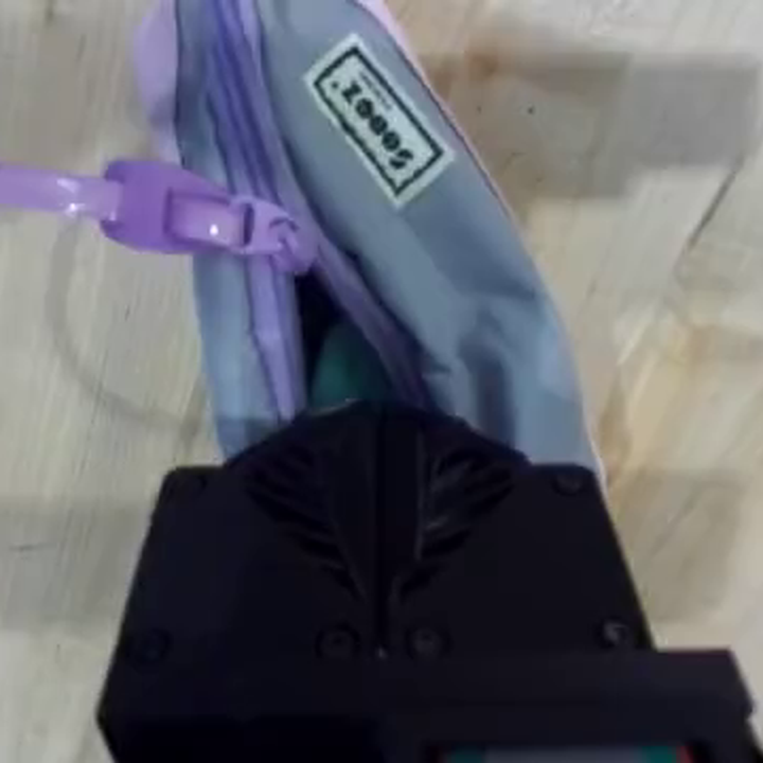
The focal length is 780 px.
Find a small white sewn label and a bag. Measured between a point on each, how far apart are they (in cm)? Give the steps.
Small white sewn label: at (401, 151), depth ~ 20.5 cm
Bag: at (323, 193), depth ~ 20.4 cm
Offset across the image ~ 2.4 cm
Depth offset = 20.5 - 20.4 = 0.1 cm
Total distance = sqrt(offset across the image**2 + depth offset**2) = sqrt(2.4**2 + 0.1**2) = 2.4 cm
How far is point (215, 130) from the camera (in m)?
0.191
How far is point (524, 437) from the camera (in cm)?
20.7
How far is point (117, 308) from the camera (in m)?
0.271
